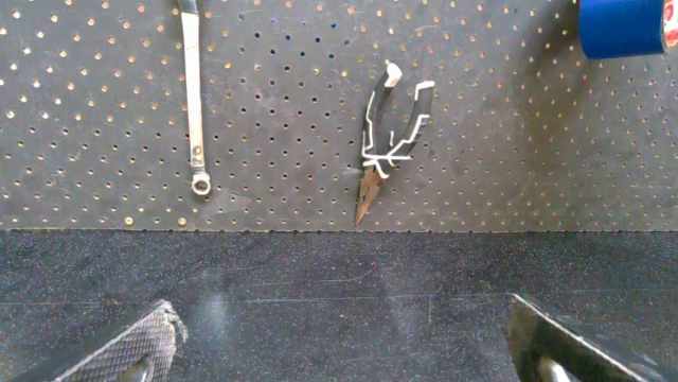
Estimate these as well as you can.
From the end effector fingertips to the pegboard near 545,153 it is 37.3 centimetres.
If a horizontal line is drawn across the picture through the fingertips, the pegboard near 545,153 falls above it.
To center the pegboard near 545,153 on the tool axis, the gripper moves 21.6 centimetres right and 5.6 centimetres down.
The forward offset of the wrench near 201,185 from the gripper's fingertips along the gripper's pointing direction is 23.2 centimetres.
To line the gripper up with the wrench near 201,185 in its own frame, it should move 14.6 centimetres left and 7.4 centimetres down.
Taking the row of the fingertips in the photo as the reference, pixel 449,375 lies below it.
